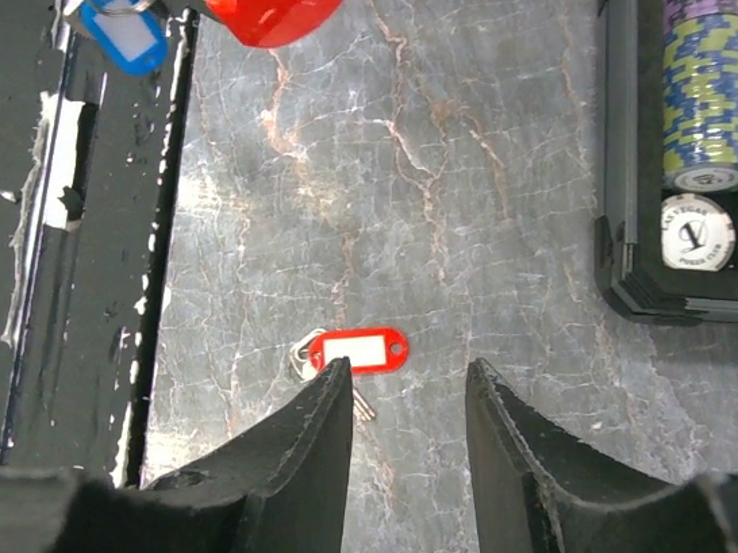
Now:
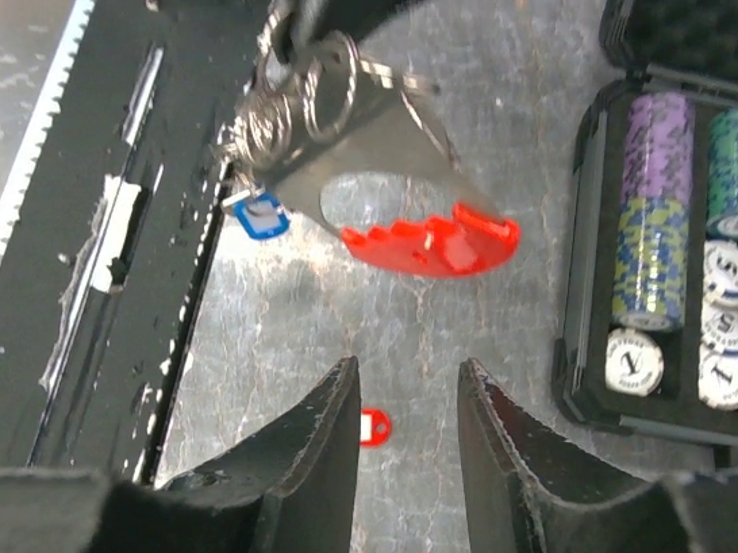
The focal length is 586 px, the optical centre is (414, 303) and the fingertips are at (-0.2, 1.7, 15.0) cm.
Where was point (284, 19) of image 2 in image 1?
out of view
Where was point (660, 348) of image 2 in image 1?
[728, 213]
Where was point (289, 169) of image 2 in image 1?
out of view
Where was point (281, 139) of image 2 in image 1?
out of view
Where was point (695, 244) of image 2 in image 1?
out of view
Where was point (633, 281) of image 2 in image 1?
[689, 128]
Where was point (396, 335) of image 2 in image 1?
[403, 239]
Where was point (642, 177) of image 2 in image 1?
out of view
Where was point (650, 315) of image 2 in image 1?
[715, 168]
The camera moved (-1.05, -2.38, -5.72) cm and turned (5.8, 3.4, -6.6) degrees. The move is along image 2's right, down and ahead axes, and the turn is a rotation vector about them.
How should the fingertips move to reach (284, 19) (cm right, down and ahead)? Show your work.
Match in image 1: out of view, so can't triangulate
Depth ≈ 14.2 cm
Right of the camera = (x − centre x) × depth / focal length = (284 − 414) × 14.2 / 586 = -3.2 cm
Down from the camera = (y − centre y) × depth / focal length = (19 − 303) × 14.2 / 586 = -6.9 cm
Offset = (right, down, depth) − fingertips = (-3.2, -6.9, 14.2) − (-0.2, 1.7, 15.0) = (-3.0, -8.6, -0.8) cm
Between the fingers? no
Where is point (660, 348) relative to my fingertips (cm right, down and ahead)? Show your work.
Match in image 1: (728, 213)
Lens distortion: small
Corrected for the turn = (728, 213) rotated by (-5.8, -3.4, 6.6) degrees = (687, 308)
Shift in y = 308 − 348 = -40 px
Pixels from centre = 308 − 303 = 5 px
Depth = (focal length × move down − pixels from centre × move ahead) / shift = (586 × (-2.38) − 5 × (-5.72)) / (-40) = (-1394.68 − (-28.6)) / (-40) = -1366.08 / (-40) = 34.2 cm
Right of the camera = (x − centre x) × depth / focal length = (660 − 414) × 34.2 / 586 = 14.4 cm
Down from the camera = (y − centre y) × depth / focal length = (348 − 303) × 34.2 / 586 = 2.6 cm
Offset = (right, down, depth) − fingertips = (14.4, 2.6, 34.2) − (-0.2, 1.7, 15.0) = (14.6, 0.9, 19.2) cm
Between the fingers? no
